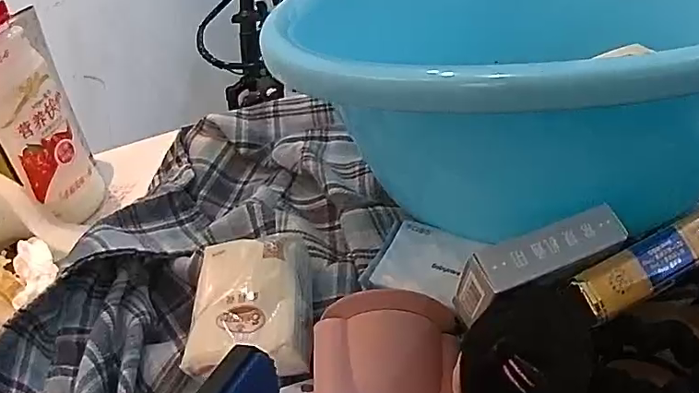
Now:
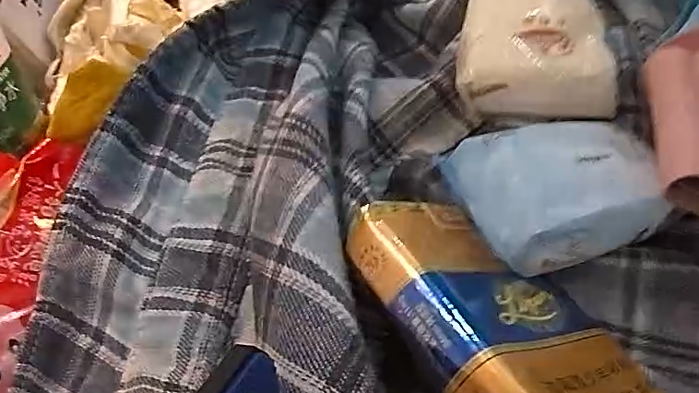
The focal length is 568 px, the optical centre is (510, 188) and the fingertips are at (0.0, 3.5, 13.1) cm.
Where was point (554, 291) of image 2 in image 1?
out of view
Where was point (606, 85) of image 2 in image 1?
[289, 352]
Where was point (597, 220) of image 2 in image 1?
out of view
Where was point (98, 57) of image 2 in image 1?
out of view
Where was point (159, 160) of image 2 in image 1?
out of view
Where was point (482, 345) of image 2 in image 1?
out of view
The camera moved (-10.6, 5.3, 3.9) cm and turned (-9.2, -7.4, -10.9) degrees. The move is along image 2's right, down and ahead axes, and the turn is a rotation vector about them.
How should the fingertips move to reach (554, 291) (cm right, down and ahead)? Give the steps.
In image 1: out of view, so can't triangulate
Depth by eye ≈ 15.2 cm
Right of the camera = (x − centre x) × depth ÷ focal length = (554 − 510) × 15.2 ÷ 568 = 1.2 cm
Down from the camera = (y − centre y) × depth ÷ focal length = (291 − 188) × 15.2 ÷ 568 = 2.8 cm
Offset = (right, down, depth) − fingertips = (1.2, 2.8, 15.2) − (0.0, 3.5, 13.1) = (1.2, -0.7, 2.1) cm
If I closed now, would that point be between the fingertips? no
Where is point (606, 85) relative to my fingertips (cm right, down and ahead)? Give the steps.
In image 1: (289, 352)
Lens distortion: too large to triangulate
Depth by eye ≈ 19.8 cm
Right of the camera = (x − centre x) × depth ÷ focal length = (606 − 510) × 19.8 ÷ 568 = 3.3 cm
Down from the camera = (y − centre y) × depth ÷ focal length = (85 − 188) × 19.8 ÷ 568 = -3.6 cm
Offset = (right, down, depth) − fingertips = (3.3, -3.6, 19.8) − (0.0, 3.5, 13.1) = (3.3, -7.1, 6.7) cm
If I closed now, would that point be between the fingertips? no
